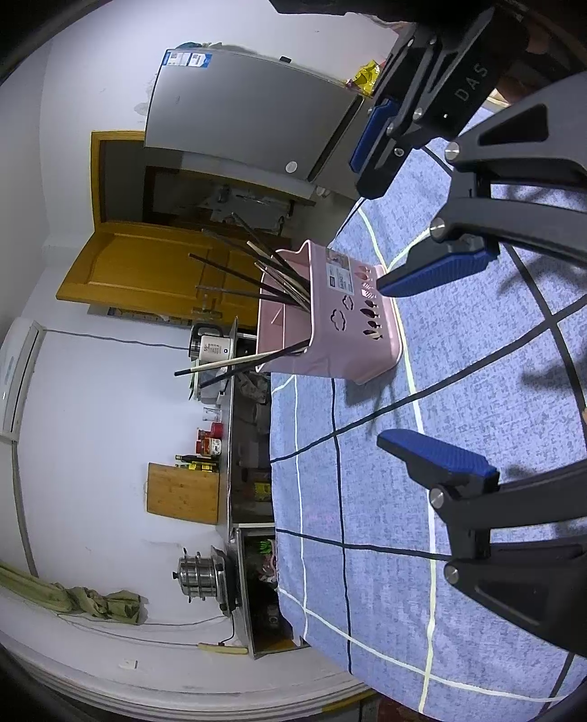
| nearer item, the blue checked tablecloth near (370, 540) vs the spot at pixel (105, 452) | the blue checked tablecloth near (370, 540) |
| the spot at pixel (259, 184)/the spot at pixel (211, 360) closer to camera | the spot at pixel (211, 360) |
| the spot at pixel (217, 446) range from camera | 1.48 m |
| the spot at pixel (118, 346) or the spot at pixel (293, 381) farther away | the spot at pixel (118, 346) |
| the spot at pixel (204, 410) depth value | 1.55 m |
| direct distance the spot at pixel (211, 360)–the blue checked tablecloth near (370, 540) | 1.33 m |
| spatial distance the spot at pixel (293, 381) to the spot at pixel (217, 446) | 1.10 m |
